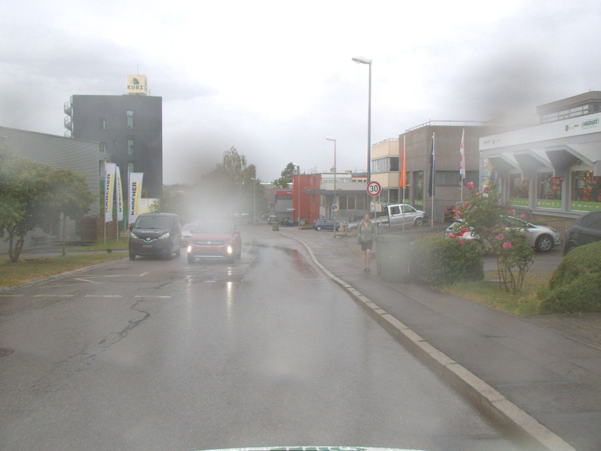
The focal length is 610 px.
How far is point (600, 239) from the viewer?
427 inches

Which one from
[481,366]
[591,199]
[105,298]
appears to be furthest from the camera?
[591,199]

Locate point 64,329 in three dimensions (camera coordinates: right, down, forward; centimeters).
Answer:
(-345, 144, 878)

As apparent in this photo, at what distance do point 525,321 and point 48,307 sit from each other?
7806mm

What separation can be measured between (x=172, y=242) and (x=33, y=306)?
13.1 m

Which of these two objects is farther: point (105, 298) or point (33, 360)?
point (105, 298)

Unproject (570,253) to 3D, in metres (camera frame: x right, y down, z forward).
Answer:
(4.84, 0.48, 10.98)

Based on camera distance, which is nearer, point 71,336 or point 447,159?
point 71,336

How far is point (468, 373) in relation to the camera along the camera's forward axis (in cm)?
581

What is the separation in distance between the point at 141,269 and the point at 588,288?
1323 centimetres

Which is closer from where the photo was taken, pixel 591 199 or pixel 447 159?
pixel 591 199

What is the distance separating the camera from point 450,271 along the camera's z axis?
1344 centimetres

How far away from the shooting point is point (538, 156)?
30.1 metres

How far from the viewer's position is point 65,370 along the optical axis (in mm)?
6341

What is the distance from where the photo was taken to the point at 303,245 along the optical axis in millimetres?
36591

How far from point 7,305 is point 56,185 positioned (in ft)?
32.1

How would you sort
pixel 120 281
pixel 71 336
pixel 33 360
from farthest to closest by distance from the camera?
pixel 120 281
pixel 71 336
pixel 33 360

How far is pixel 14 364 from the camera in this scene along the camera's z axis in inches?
251

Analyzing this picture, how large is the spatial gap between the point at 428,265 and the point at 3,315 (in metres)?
8.87

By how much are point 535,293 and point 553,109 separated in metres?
51.8

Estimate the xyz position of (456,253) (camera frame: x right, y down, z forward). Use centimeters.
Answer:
(342, 58, 1341)

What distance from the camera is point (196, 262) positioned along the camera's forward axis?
2212 cm

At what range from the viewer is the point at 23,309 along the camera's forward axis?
34.1 ft
